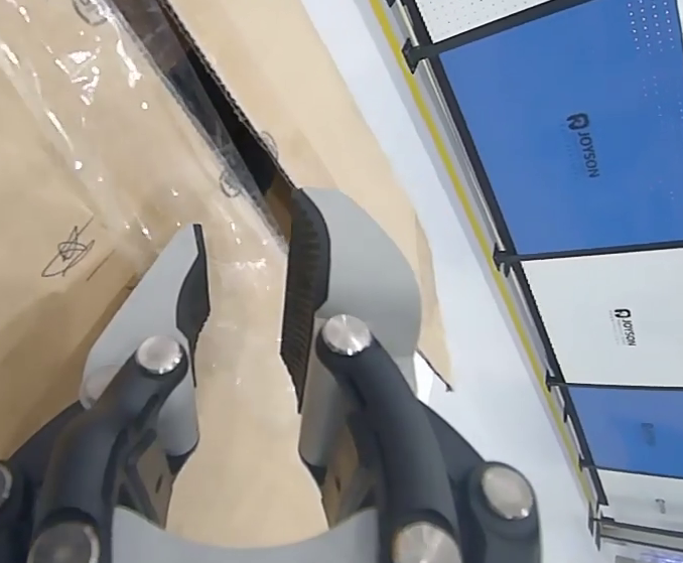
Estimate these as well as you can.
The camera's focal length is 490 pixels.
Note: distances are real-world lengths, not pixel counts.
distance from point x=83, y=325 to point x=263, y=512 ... 97 mm
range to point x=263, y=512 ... 179 mm
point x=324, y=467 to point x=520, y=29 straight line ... 2559 mm
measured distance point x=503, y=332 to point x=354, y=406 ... 3406 mm
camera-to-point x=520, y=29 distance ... 2208 mm
